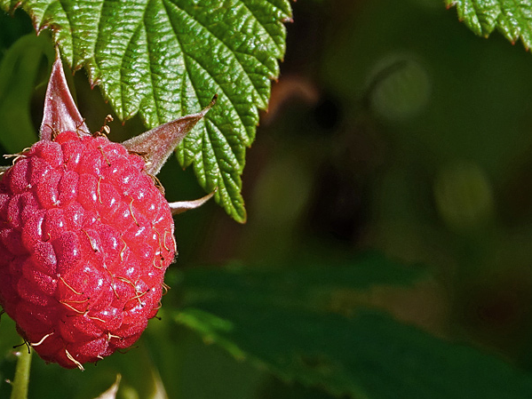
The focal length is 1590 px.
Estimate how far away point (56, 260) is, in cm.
11.6
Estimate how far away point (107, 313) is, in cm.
11.6
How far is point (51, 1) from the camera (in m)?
0.126
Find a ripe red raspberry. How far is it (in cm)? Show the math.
Pixel: (75, 245)
Endpoints: (71, 131), (80, 363)
Span in the image = √((80 - 71)² + (363 - 131)²) = 232 px
Actual span ≈ 1.7 cm
Distance from the camera = focal length × actual span / span in the image = 1590 × 1.7 / 232 = 11.7 cm
